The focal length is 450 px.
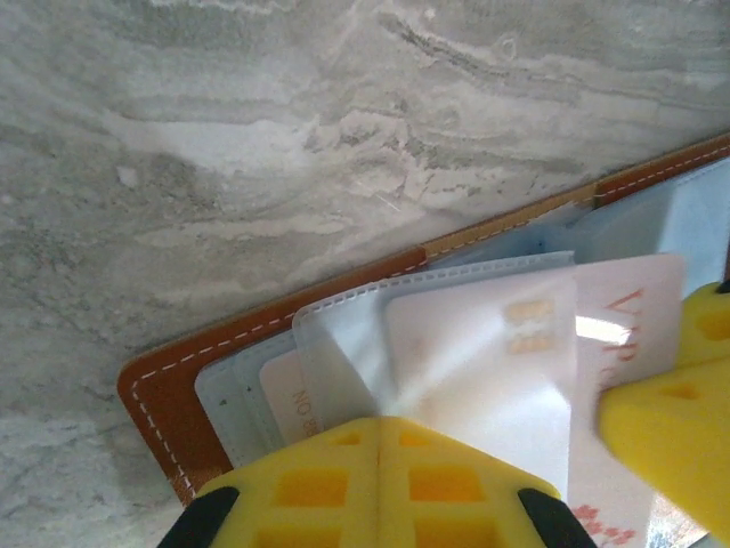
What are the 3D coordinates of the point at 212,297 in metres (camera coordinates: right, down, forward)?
(-0.026, 0.004, 0.075)

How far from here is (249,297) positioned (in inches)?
3.06

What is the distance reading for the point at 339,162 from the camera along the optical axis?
2.97 inches

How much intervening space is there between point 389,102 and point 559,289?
4.6 cm

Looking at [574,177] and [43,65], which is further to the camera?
[574,177]

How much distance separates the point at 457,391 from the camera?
0.291 ft

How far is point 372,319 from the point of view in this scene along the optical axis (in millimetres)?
82

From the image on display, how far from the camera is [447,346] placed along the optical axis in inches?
3.37

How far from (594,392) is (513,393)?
0.058ft

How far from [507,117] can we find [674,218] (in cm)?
5.2

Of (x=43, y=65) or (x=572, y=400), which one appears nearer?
(x=43, y=65)

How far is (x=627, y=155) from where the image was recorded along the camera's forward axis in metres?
0.102

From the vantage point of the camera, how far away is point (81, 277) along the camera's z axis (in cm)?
6.6

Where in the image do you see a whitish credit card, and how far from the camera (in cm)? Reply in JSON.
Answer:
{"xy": [479, 355], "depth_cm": 8.7}

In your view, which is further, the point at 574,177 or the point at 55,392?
the point at 574,177

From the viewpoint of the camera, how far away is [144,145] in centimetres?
6.3

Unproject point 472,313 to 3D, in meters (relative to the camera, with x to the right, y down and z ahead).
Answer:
(0.019, 0.007, 0.084)

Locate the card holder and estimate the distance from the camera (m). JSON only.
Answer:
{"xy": [161, 383], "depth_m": 0.074}

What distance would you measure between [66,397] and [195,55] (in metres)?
0.057
